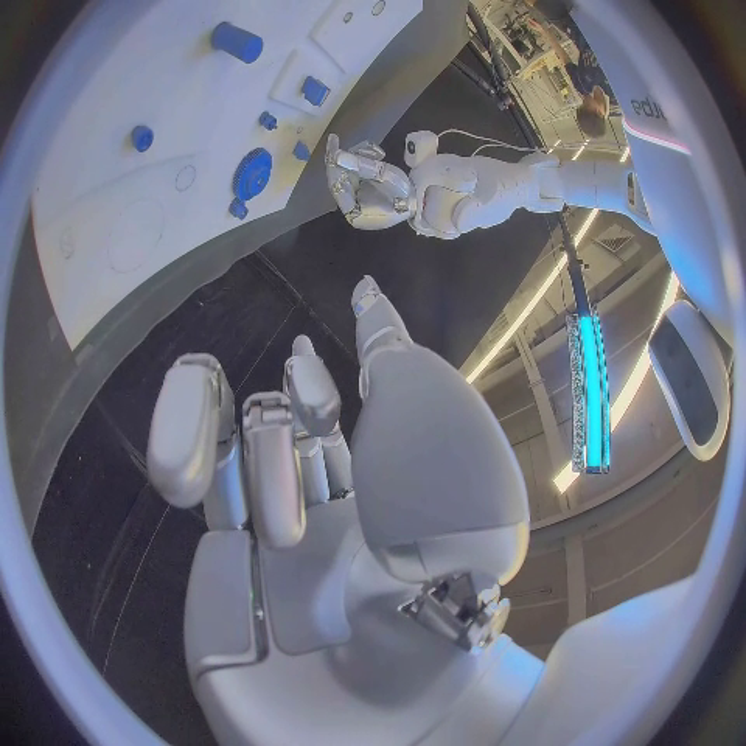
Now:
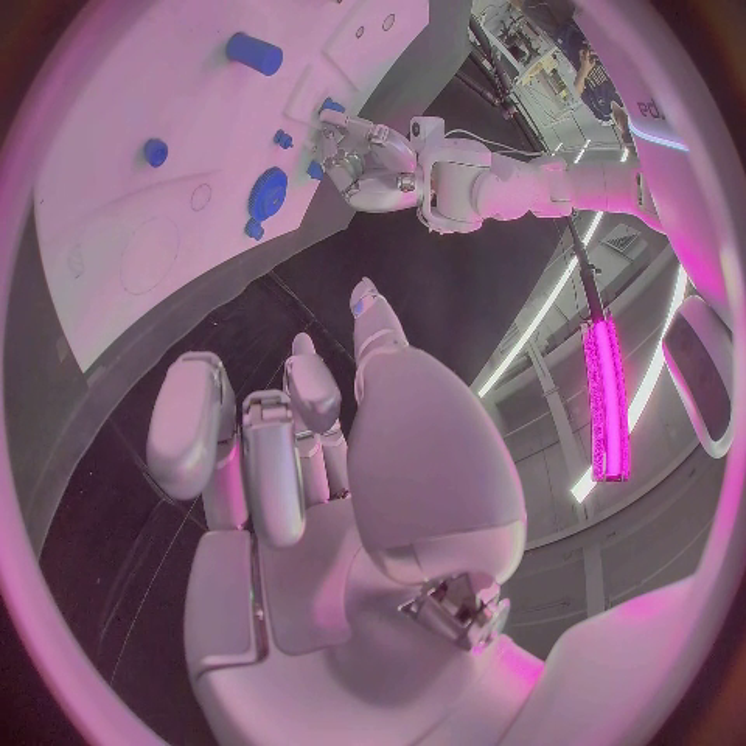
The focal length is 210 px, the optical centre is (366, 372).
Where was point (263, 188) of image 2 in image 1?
[247, 169]
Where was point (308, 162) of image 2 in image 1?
[294, 143]
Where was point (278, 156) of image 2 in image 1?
[263, 137]
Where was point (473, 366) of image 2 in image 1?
[459, 353]
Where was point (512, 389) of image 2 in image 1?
[498, 379]
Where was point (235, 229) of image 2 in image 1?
[219, 208]
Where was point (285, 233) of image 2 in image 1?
[270, 213]
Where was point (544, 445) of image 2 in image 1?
[529, 435]
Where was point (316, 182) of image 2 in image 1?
[302, 163]
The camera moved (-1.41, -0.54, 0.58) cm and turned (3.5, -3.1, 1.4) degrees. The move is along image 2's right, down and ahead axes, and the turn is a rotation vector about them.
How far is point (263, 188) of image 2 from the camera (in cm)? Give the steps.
In image 1: (247, 169)
Lens distortion: too large to triangulate
Depth ≈ 19.2 cm
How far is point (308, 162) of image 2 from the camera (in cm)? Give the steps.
In image 1: (294, 143)
Lens distortion: too large to triangulate
Depth ≈ 24.7 cm
